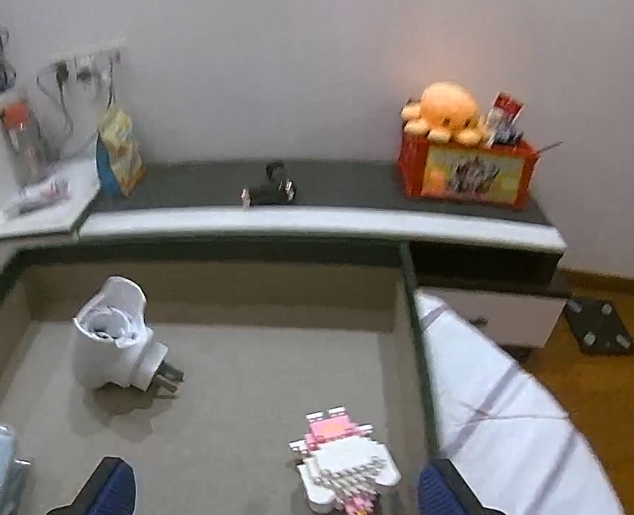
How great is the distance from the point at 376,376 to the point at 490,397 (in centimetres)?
7.4

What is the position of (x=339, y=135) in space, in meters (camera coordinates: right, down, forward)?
(0.068, -0.346, 1.239)

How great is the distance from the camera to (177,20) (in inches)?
40.71

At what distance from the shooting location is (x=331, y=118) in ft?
3.965

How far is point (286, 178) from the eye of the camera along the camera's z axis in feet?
3.670

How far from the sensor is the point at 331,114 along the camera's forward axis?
3.940 ft

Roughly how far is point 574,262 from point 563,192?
0.299m

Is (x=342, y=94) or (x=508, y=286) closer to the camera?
(x=508, y=286)

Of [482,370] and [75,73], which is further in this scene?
[75,73]

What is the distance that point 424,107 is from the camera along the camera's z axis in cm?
102.5

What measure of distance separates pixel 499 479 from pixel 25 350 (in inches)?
12.84

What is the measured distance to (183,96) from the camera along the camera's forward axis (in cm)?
116.3

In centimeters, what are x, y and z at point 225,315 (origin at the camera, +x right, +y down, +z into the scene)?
(-6.3, 3.9, 30.3)

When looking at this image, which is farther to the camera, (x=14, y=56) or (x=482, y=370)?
(x=14, y=56)

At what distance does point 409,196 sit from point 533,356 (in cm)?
60.5

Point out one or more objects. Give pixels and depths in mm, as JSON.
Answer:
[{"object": "tray", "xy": [209, 506], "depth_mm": 193}, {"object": "low shelf", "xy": [319, 201], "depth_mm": 1073}, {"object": "white striped bedsheet", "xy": [515, 404], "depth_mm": 249}]

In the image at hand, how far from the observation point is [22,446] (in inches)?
8.25

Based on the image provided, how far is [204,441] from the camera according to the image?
22.3 centimetres
